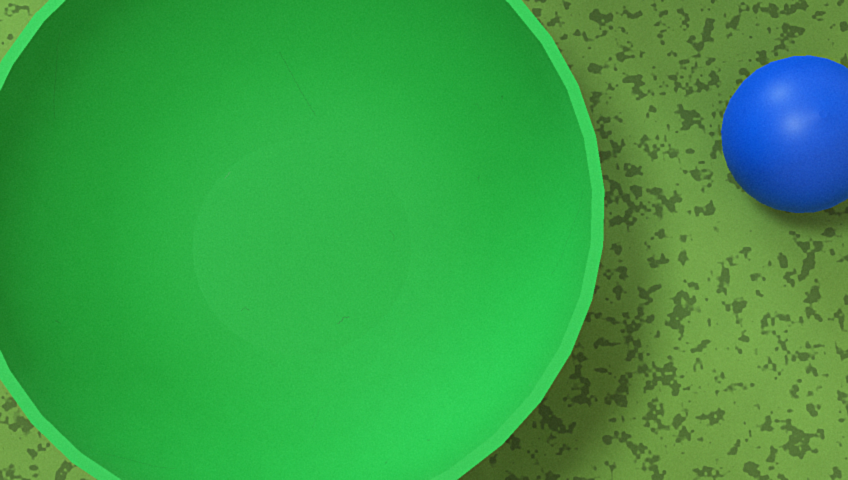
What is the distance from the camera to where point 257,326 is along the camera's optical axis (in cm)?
39.2

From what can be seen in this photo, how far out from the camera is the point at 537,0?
0.413 meters

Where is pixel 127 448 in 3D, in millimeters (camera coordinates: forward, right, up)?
(350, -74, -52)

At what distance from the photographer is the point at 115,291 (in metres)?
0.384

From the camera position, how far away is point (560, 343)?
333mm

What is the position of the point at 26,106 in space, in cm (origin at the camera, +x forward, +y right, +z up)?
(35.7, -10.1, 3.4)

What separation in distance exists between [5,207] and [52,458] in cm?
7.7

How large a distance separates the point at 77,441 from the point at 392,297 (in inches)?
3.94

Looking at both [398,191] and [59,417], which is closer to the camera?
[59,417]

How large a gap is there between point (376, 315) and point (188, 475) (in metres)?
0.072

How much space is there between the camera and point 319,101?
1.316 feet

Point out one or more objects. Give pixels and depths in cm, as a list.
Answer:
- bowl (290,233): 39.7 cm

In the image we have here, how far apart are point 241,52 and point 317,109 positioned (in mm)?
27

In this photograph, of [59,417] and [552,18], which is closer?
[59,417]

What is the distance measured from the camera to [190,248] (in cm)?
39.6

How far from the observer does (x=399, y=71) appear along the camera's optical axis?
1.286ft

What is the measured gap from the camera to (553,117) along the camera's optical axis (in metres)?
0.359
